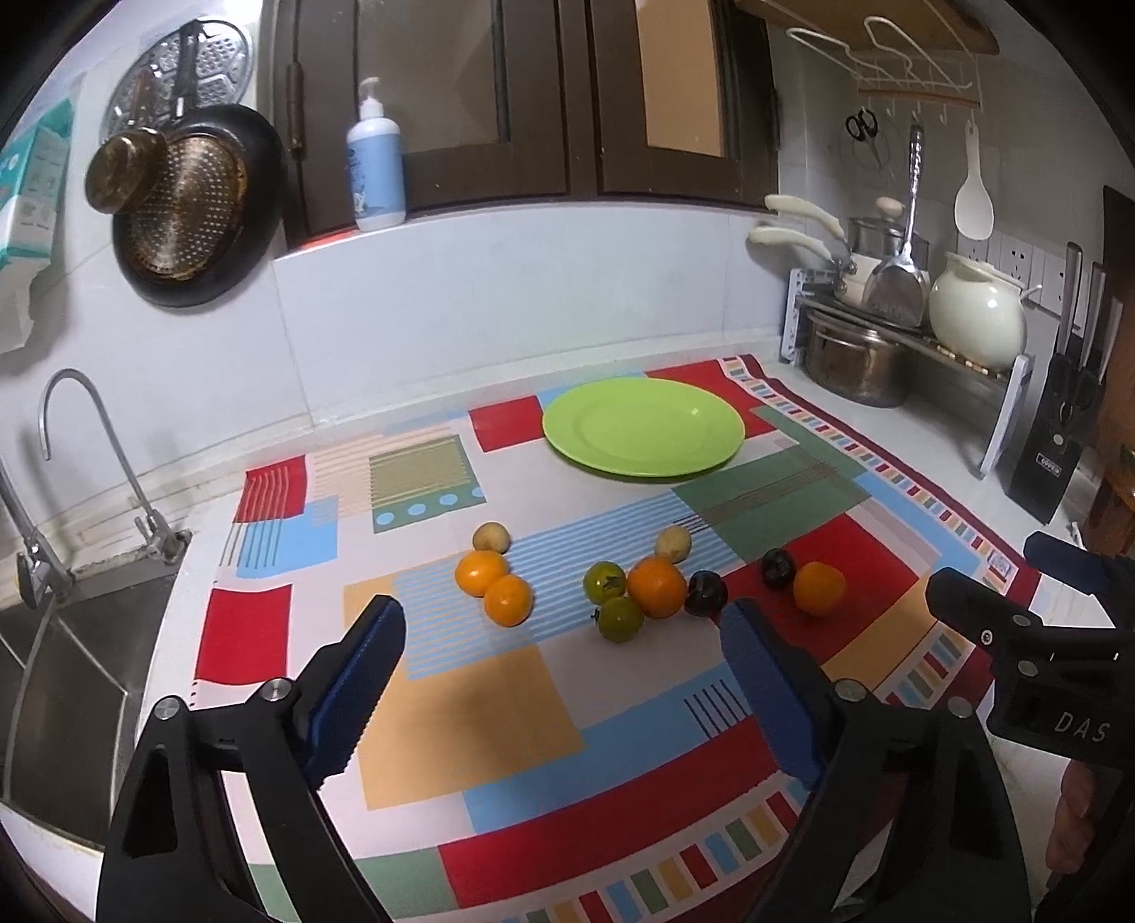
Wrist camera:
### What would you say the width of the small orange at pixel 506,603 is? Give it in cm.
Around 3.0 cm across.

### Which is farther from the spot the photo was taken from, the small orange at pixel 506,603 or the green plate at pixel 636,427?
I'd go with the green plate.

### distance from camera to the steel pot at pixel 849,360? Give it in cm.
About 50.2 cm.

